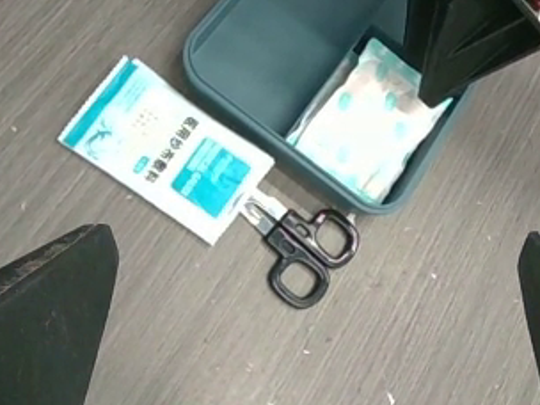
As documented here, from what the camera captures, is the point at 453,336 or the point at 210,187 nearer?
the point at 210,187

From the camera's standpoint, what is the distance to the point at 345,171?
0.417m

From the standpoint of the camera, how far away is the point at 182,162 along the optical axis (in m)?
0.389

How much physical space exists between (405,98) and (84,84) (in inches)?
7.60

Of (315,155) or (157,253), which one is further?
(315,155)

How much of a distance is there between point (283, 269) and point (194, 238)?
0.053m

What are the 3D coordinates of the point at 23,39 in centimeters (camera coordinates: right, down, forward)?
(-13.6, -9.1, 39.3)

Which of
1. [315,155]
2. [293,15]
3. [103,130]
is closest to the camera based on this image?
[103,130]

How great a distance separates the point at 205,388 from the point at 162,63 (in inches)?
7.30

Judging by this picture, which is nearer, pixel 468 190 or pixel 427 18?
pixel 427 18

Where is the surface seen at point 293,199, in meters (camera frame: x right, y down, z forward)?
(0.015, -0.002, 0.415)

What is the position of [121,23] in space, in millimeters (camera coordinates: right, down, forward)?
(-87, -105, 411)

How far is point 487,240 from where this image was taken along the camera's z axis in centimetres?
44.5

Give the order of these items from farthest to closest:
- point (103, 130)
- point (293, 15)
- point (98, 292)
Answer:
point (293, 15) > point (103, 130) > point (98, 292)

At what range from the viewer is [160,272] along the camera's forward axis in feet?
1.264

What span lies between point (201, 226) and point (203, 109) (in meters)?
0.071

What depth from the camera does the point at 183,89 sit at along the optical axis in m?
0.411

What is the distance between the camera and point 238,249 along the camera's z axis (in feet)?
1.312

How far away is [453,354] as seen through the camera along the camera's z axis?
16.56 inches

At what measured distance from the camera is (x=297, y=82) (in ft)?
1.414

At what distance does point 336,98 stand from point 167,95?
10.3cm

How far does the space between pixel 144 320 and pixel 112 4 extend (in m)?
0.184

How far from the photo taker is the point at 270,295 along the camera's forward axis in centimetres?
39.8
